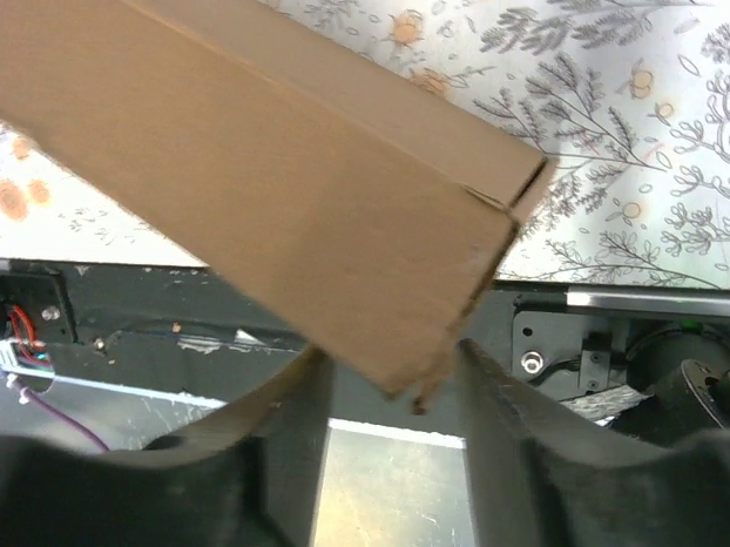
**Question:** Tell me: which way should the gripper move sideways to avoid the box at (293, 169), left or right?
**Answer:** right

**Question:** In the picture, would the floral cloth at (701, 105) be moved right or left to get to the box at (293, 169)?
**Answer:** left

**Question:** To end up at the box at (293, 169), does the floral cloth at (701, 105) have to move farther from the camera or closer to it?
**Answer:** closer

